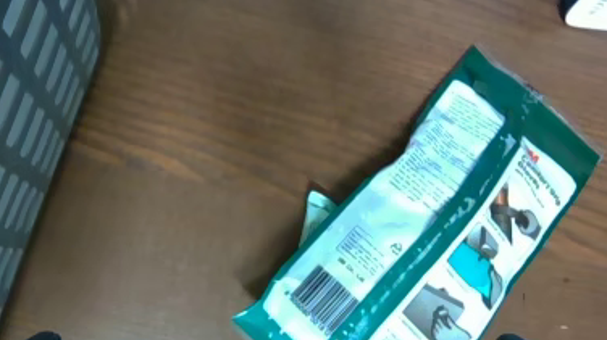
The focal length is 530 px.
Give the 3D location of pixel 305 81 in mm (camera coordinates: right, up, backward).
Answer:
(1, 70, -418)

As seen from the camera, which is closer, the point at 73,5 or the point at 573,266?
the point at 73,5

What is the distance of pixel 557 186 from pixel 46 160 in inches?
14.29

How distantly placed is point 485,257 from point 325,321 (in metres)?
0.122

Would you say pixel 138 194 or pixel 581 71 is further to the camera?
pixel 581 71

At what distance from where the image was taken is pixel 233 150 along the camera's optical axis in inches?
15.62

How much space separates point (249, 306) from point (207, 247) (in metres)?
0.053

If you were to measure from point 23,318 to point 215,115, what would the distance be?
7.83 inches

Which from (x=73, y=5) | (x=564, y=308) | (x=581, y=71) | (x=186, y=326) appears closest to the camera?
(x=73, y=5)

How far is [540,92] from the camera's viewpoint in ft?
1.468

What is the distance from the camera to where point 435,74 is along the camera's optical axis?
43.8 cm

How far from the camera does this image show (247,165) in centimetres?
39.6

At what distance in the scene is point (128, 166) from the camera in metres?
0.382

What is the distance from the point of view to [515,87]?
0.436 meters

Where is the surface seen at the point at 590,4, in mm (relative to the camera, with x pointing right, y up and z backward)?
(231, 135, -438)

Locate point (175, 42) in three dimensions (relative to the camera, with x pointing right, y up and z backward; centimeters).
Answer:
(-10.1, 10.0, -40.7)

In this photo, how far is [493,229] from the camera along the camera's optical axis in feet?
1.237

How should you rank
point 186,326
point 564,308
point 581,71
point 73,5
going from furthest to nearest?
point 581,71, point 564,308, point 186,326, point 73,5

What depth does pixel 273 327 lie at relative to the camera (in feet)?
1.102

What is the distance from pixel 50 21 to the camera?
9.54 inches

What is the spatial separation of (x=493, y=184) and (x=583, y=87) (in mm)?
147

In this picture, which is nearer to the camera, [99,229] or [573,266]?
[99,229]

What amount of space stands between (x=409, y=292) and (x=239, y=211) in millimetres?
133
